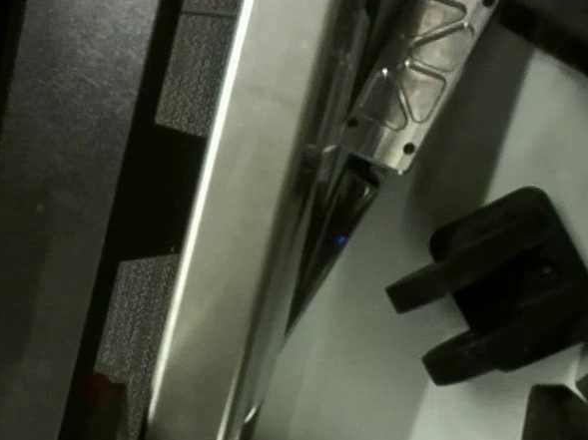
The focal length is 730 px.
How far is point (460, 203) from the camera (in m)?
0.188
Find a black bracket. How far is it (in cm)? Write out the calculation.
Position in the image: (510, 269)
Edge pixels: (457, 220), (529, 363)
Span in the image = sqrt((529 - 457)^2 + (363 - 220)^2) = 160 px
Actual span ≈ 3.8 cm
Depth = focal length * actual span / span in the image = 730 * 3.8 / 160 = 17.3 cm
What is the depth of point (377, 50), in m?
0.179
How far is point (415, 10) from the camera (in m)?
0.175
